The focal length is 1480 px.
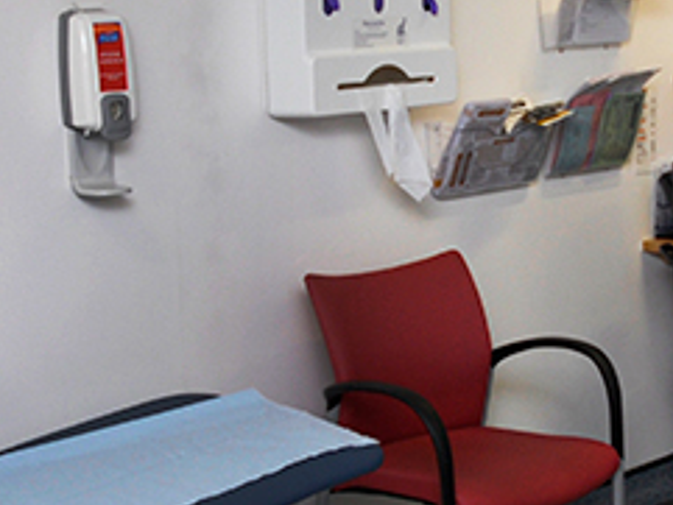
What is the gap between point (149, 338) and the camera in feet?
10.4

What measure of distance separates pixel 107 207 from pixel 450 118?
956mm

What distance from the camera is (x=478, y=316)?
11.3 feet

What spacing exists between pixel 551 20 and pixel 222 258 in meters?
1.17

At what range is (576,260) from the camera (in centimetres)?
402

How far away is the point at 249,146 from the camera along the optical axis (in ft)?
10.8

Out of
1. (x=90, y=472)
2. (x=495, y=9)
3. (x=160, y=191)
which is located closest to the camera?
(x=90, y=472)

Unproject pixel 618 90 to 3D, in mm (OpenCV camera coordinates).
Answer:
(747, -429, 3910)

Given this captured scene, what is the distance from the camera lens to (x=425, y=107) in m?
3.56

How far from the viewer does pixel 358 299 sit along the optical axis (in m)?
3.28

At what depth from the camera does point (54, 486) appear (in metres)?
2.53

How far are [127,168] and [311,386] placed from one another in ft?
2.33

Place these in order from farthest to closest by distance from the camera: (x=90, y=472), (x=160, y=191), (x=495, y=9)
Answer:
(x=495, y=9) → (x=160, y=191) → (x=90, y=472)

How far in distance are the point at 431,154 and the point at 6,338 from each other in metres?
1.14

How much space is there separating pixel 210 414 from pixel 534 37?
1.48 m

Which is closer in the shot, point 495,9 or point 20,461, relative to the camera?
point 20,461

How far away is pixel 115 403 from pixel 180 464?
2.00 ft

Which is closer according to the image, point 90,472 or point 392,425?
point 90,472

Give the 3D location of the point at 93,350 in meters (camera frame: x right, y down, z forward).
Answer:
(-0.50, 0.20, 3.10)

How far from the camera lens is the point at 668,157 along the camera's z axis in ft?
13.9

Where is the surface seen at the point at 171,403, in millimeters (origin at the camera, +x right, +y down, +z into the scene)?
(-324, 299, 2954)

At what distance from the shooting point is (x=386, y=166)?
3.41 meters

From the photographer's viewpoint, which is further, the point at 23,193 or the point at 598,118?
the point at 598,118
